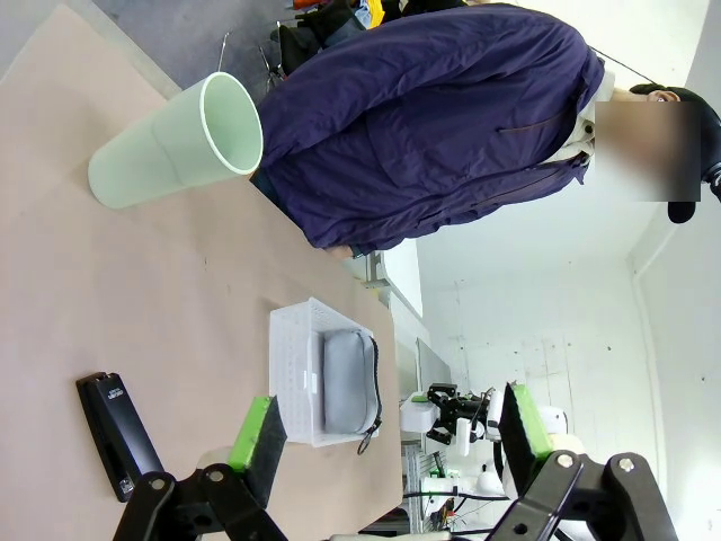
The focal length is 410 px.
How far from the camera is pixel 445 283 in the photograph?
388.6cm

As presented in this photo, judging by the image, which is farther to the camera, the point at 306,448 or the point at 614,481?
the point at 306,448

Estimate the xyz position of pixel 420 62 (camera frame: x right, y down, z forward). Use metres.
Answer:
(0.084, -0.300, 0.515)

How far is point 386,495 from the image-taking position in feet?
3.148

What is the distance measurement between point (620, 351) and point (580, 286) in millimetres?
689

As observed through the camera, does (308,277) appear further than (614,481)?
Yes

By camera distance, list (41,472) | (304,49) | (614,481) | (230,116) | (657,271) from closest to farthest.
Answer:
(614,481) < (41,472) < (230,116) < (304,49) < (657,271)

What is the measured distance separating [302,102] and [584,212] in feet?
9.314

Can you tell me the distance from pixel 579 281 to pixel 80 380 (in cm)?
378.2

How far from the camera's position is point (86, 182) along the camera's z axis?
0.320 meters

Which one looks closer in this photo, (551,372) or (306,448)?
(306,448)

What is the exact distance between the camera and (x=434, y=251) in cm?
348.7

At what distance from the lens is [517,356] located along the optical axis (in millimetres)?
3349

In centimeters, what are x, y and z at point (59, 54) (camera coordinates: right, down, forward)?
(-29.6, -21.8, 27.7)

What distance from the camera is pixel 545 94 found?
1.825 feet

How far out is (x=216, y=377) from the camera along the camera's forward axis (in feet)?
1.532

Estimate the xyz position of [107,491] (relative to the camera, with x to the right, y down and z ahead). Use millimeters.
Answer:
(-229, 194, 282)

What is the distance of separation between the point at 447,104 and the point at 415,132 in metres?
0.069

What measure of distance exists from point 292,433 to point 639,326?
3.511m

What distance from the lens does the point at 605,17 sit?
1732mm

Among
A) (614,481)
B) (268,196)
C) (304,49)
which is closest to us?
(614,481)

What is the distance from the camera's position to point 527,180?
2.263ft

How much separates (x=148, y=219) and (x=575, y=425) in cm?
349.6
